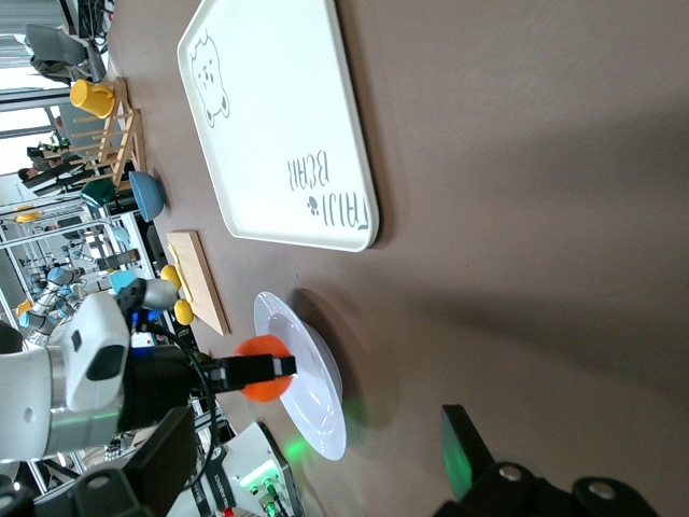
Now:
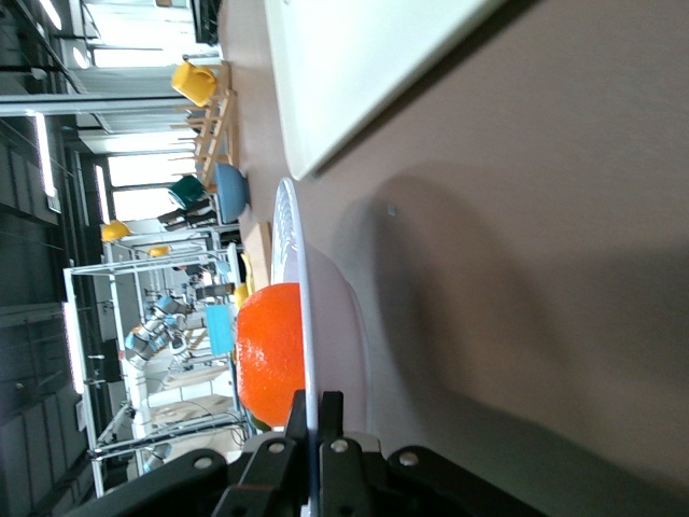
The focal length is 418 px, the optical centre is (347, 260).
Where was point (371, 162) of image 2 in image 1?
[284, 250]
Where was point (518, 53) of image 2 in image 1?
[336, 255]
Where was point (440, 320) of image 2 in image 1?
[323, 325]
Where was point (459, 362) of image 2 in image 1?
[332, 341]
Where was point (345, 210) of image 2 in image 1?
[270, 262]
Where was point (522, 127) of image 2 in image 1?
[340, 276]
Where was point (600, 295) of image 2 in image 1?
[363, 328]
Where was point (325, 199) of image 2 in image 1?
[255, 249]
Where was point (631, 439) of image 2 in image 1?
[373, 364]
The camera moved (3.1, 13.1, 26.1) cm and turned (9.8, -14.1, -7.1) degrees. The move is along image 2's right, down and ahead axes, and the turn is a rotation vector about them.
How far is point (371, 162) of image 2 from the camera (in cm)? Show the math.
In image 1: (284, 250)
Lens distortion: small
With the camera's turn undone = (284, 250) rotated by (-9.8, 14.1, 7.1) degrees = (385, 321)
Parallax in y = 321 - 162 = 159 px
Pixels from centre = 321 - 260 = 61 px
Depth = (focal length * move down - pixels from centre * move ahead) / parallax = (418 * 13.1 - 61 * 26.1) / 159 = (5475.8 - 1592.1) / 159 = 3883.7 / 159 = 24.4 cm
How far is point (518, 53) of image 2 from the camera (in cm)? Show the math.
In image 1: (336, 255)
Lens distortion: small
With the camera's turn undone = (336, 255) rotated by (-9.8, 14.1, 7.1) degrees = (437, 333)
Parallax in y = 333 - 53 = 280 px
Pixels from centre = 333 - 260 = 73 px
Depth = (focal length * move down - pixels from centre * move ahead) / parallax = (418 * 13.1 - 73 * 26.1) / 280 = (5475.8 - 1905.3) / 280 = 3570.5 / 280 = 12.8 cm
